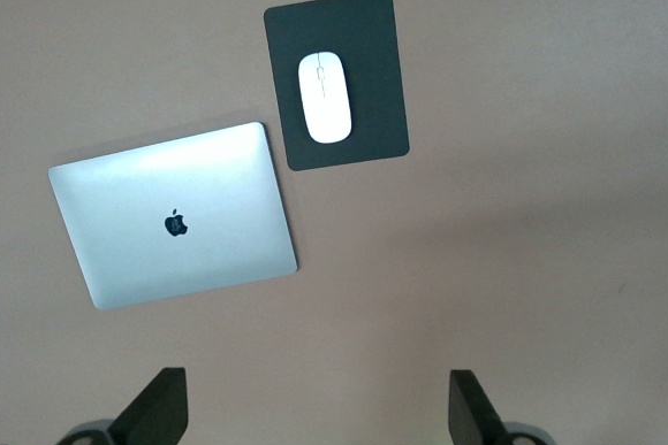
How long would the mouse be if I held it up to a ruler?
Answer:
4.5 inches
How wide should I open the fingers to get around the mouse?
Answer:
2.3 inches
Does a 20 inches opening suffice to grasp the silver laptop across its width?
Answer:
yep
